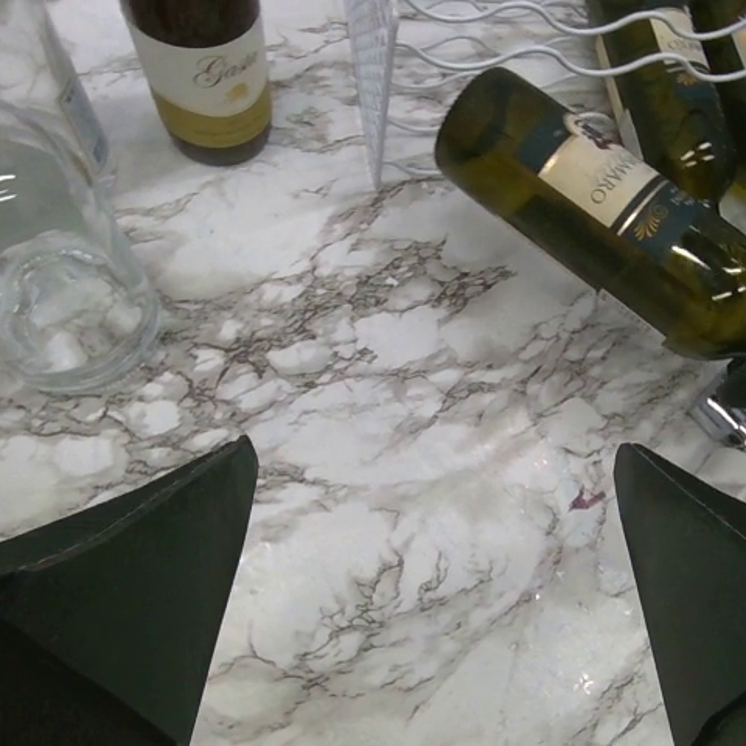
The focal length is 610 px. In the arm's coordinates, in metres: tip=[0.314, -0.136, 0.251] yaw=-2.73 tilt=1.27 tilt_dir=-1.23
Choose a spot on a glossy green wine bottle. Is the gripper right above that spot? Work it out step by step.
Glossy green wine bottle: at (669, 112)
Where the gripper would land: (374, 558)
Offset right in the picture ≈ 0.193 m
Offset up in the picture ≈ 0.306 m
Picture right, in the arm's axes = (cos(yaw), sin(yaw)) = (cos(-2.73), sin(-2.73)) = (-0.916, -0.400)
Picture up, in the arm's axes = (-sin(yaw), cos(yaw)) = (0.400, -0.916)
Move = offset right * picture right + offset up * picture up = 0.193 * (-0.916, -0.400) + 0.306 * (0.400, -0.916) = (-0.054, -0.357) m
New position = tip + move = (0.314, -0.136) + (-0.054, -0.357) = (0.260, -0.493) m
Distance to move = sqrt((-0.054)^2 + (-0.357)^2) = 0.361 m
Lined up (within 0.02 m)? 0.361 >= 0.02, so no
